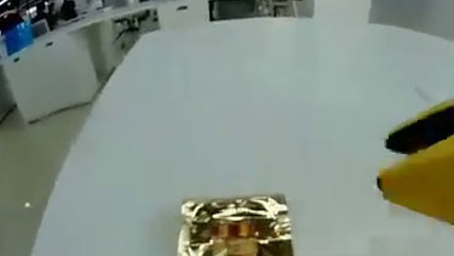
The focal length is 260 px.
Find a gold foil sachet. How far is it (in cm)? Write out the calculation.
Location: (231, 237)
Endpoints: (178, 247), (291, 241)
Size in the image = sqrt((291 - 178)^2 + (247 - 241)^2) = 113 px
Physical size: about 6.4 cm
Depth = focal length * physical size / size in the image = 260 * 6.4 / 113 = 14.7 cm
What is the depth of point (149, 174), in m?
0.186
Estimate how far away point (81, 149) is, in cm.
21.6
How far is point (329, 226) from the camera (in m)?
0.145
